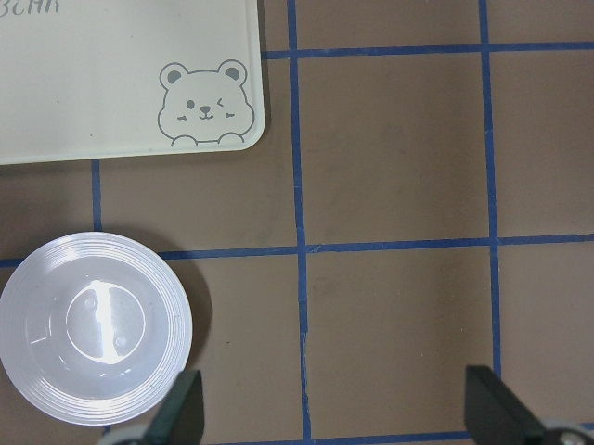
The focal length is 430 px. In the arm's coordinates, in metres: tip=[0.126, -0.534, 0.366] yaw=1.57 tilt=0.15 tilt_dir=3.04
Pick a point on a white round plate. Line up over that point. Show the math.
White round plate: pixel (96, 315)
Going straight down, the gripper lands at: (306, 285)
Gap right in the image ≈ -0.254 m
Gap up in the image ≈ -0.032 m
Image right, in the arm's axes = (cos(yaw), sin(yaw)) = (cos(1.57), sin(1.57)) = (0.001, 1.000)
Image up, in the arm's axes = (-sin(yaw), cos(yaw)) = (-1.000, 0.001)
Move = gap right · image right + gap up · image up = -0.254 · (0.001, 1.000) + (-0.032) · (-1.000, 0.001) = (0.032, -0.254) m
Target = tip + move = (0.126, -0.534) + (0.032, -0.254) = (0.158, -0.788) m
Distance to move = √(0.032² + (-0.254)²) = 0.256 m
Lined up before the move (within 0.02 m)? 0.256 ≥ 0.02, so no
